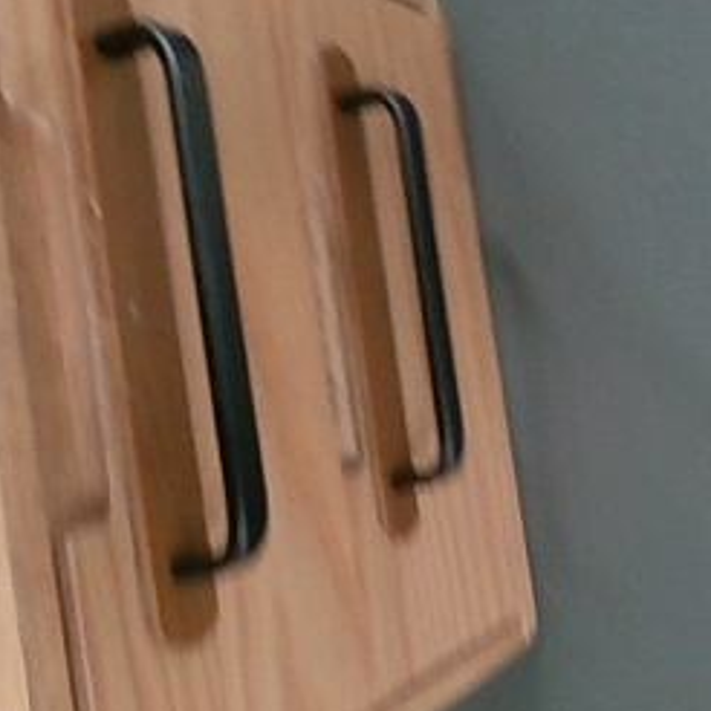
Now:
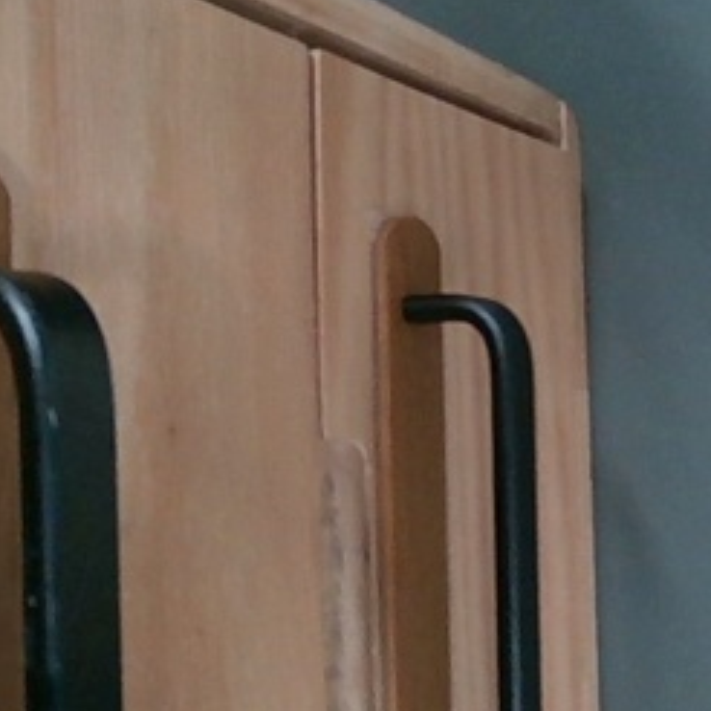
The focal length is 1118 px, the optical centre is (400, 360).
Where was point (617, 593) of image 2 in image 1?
[509, 326]
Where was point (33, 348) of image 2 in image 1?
[161, 62]
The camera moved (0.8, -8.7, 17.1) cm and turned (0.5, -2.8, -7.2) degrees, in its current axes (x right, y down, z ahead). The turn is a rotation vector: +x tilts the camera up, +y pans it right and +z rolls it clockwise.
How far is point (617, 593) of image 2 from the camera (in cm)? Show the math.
Same point in image 1: (509, 326)
Lens distortion: small
Corrected for the turn = (509, 326) rotated by (-0.5, 2.8, 7.2) degrees = (567, 353)
Disparity in y = 353 − 593 = -240 px
Pixels from centre = 353 − 360 = -7 px
Depth = (focal length × move down − pixels from centre × move ahead) ÷ disparity = (1118 × (-8.7) − (-7) × 17.1) ÷ (-240) = (-9726.6 − (-119.7)) ÷ (-240) = -9606.9 ÷ (-240) = 40.0 cm
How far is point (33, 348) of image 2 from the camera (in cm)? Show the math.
Same point in image 1: (161, 62)
Lens distortion: small
Corrected for the turn = (161, 62) rotated by (-0.5, 2.8, 7.2) degrees = (256, 51)
Disparity in y = 51 − 348 = -297 px
Pixels from centre = 51 − 360 = -309 px
Depth = (focal length × move down − pixels from centre × move ahead) ÷ disparity = (1118 × (-8.7) − (-309) × 17.1) ÷ (-297) = (-9726.6 − (-5283.9)) ÷ (-297) = -4442.7 ÷ (-297) = 15.0 cm
